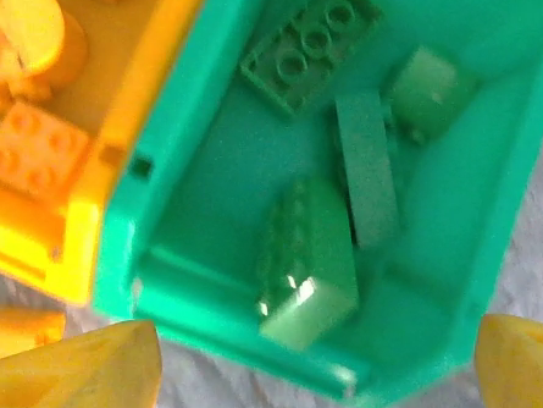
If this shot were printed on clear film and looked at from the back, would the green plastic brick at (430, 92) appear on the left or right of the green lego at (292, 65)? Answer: Left.
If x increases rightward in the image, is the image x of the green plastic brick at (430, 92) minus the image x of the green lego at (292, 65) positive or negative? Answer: Positive.
